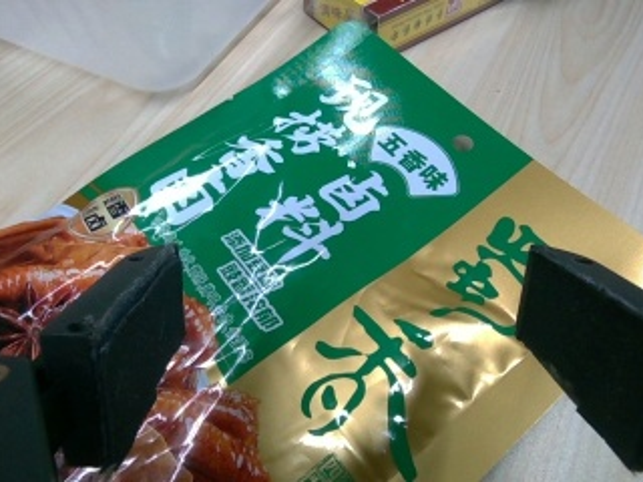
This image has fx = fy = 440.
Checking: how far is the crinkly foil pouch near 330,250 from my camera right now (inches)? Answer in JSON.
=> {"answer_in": 5.7}
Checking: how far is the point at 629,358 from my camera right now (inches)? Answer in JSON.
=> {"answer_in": 2.7}
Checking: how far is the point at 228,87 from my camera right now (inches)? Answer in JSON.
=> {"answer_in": 7.9}
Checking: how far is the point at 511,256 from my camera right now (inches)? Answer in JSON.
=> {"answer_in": 5.7}
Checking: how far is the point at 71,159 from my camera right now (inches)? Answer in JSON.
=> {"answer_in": 7.0}
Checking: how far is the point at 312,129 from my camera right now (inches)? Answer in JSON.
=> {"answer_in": 6.9}
